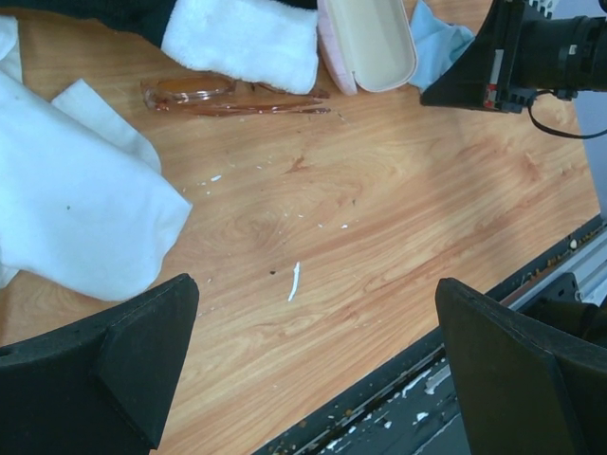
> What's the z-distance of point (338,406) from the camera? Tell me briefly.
The camera is 36.3 centimetres from point (338,406).
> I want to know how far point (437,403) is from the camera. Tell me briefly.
41.9 centimetres from the camera.
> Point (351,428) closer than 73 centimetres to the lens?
yes
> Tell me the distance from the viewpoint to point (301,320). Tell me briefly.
Point (301,320) sits about 34.9 centimetres away.
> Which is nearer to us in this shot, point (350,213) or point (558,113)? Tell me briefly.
I'd say point (350,213).
